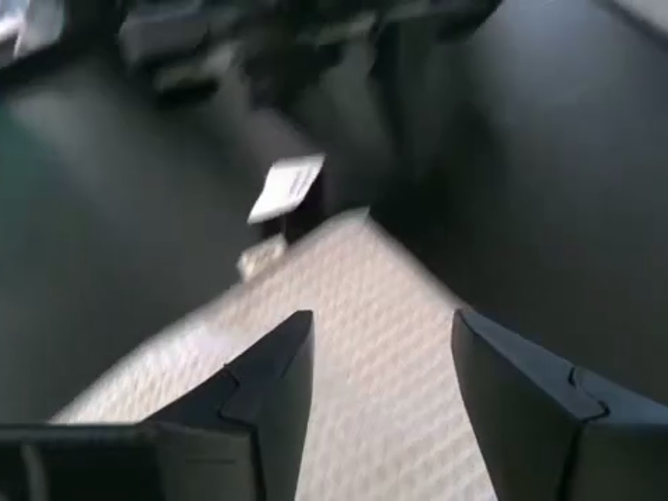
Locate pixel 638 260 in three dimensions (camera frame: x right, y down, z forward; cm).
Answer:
(13.0, 0.4, 18.7)

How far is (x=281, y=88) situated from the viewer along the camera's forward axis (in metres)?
0.19

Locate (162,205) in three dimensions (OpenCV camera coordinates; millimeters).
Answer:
(-111, -29, 294)

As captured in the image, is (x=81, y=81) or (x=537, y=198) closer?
(x=537, y=198)

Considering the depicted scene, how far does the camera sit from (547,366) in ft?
0.24

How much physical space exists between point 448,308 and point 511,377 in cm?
12.6

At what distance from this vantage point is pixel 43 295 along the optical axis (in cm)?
27.7

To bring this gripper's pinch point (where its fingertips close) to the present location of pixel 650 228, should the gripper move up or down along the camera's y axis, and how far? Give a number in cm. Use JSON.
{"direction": "up", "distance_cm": 3.0}

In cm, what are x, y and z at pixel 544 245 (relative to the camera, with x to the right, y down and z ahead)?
(9.7, -0.2, 20.3)

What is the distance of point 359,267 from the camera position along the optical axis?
0.22 meters

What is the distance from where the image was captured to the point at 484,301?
0.644 feet

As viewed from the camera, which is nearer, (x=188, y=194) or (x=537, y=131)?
(x=537, y=131)

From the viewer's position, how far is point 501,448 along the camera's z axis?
80mm

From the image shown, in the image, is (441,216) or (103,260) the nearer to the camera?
(441,216)

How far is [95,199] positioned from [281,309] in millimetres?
182

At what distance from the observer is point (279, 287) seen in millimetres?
231

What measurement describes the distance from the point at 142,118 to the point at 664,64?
0.36m

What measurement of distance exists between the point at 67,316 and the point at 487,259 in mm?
234

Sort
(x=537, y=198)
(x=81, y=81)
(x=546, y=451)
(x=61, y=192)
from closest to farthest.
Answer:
(x=546, y=451), (x=537, y=198), (x=61, y=192), (x=81, y=81)

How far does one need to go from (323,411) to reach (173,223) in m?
0.16

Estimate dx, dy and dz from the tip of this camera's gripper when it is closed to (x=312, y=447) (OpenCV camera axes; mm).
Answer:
(-21, 60, 73)

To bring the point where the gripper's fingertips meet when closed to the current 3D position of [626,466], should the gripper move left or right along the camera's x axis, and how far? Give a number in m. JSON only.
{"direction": "right", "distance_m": 0.020}

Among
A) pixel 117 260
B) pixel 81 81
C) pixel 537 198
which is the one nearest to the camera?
pixel 537 198

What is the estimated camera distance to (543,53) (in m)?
0.28

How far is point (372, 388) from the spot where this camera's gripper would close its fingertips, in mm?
88

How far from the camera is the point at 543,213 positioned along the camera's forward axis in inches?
8.38

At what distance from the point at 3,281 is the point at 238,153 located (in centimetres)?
17.3
